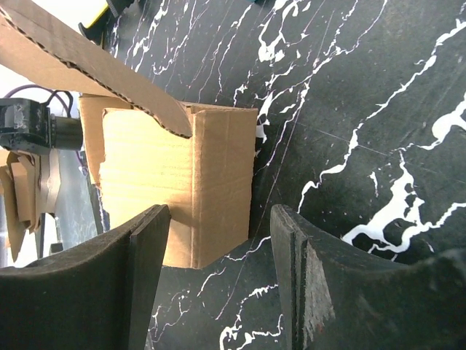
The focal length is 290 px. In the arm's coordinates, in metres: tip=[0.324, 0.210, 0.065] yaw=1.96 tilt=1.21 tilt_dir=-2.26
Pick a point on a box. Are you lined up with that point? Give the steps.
Box: at (159, 149)
Spot straight below the gripper: (280, 208)
Gap right in the image ≈ -0.018 m
Gap up in the image ≈ 0.031 m
Image right, in the arm's axes = (cos(yaw), sin(yaw)) = (cos(1.96), sin(1.96)) = (-0.379, 0.925)
Image up, in the arm's axes = (-sin(yaw), cos(yaw)) = (-0.925, -0.379)
Move = gap right × image right + gap up × image up = -0.018 × (-0.379, 0.925) + 0.031 × (-0.925, -0.379) = (-0.022, -0.028) m
New position = tip + move = (0.324, 0.210) + (-0.022, -0.028) = (0.302, 0.182) m
Length of the move = √((-0.022)² + (-0.028)²) = 0.036 m
Lined up (within 0.02 m)? 0.036 ≥ 0.02, so no
